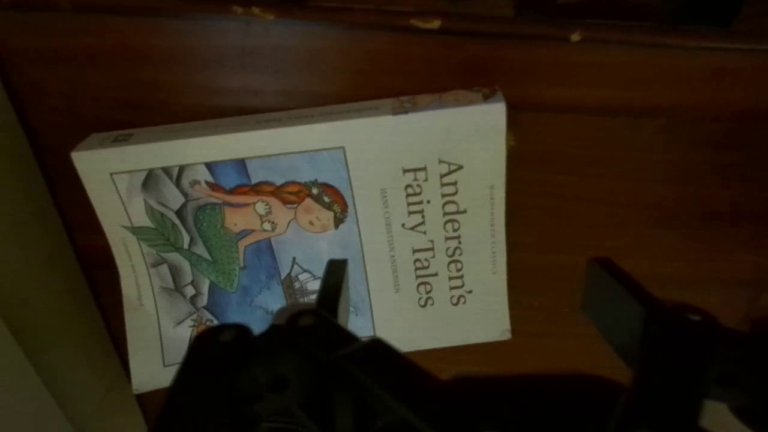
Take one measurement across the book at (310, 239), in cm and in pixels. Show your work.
Real size ≈ 19.9 cm
Endpoints: (116, 263), (504, 216)
Size in the image = sqrt((504 - 116)^2 + (263 - 216)^2) = 391 px
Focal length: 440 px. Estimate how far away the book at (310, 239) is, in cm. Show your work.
Depth = focal length * real size / size in the image = 440 * 19.9 / 391 = 22.4 cm
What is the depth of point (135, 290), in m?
0.233
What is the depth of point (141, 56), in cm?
20.3
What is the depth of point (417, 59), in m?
0.203
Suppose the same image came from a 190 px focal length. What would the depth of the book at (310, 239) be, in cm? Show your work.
Depth = focal length * real size / size in the image = 190 * 19.9 / 391 = 9.7 cm
